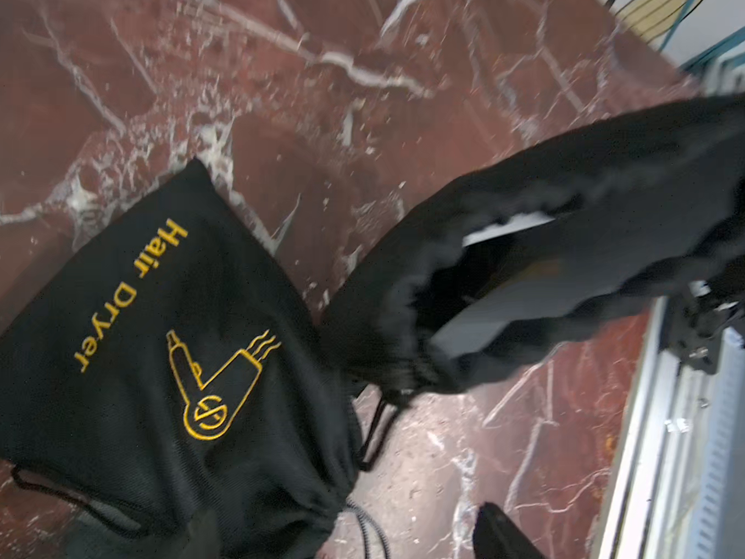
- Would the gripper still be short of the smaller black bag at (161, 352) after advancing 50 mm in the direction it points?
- yep
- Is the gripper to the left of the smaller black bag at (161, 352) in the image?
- nope
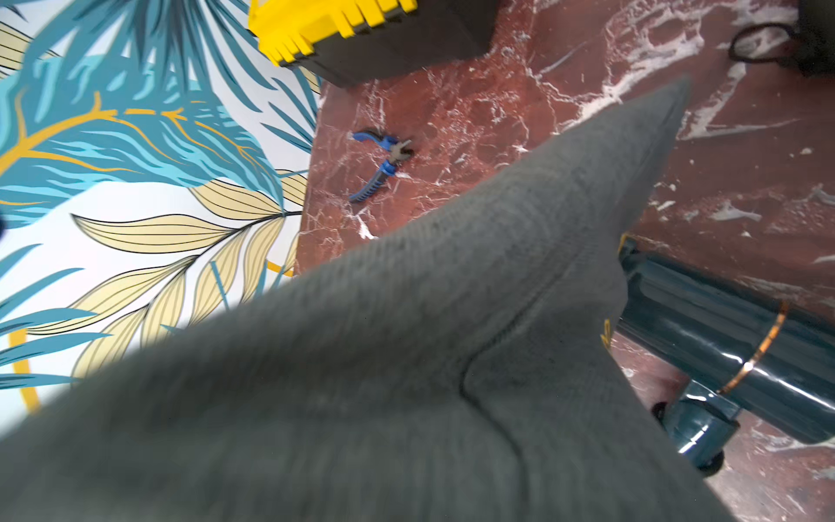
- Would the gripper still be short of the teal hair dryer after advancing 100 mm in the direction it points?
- nope
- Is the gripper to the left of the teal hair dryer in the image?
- yep
